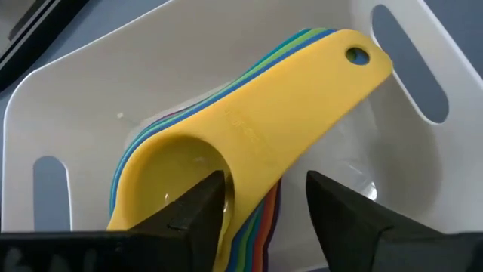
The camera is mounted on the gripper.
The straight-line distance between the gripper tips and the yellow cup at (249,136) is 1.0 in.
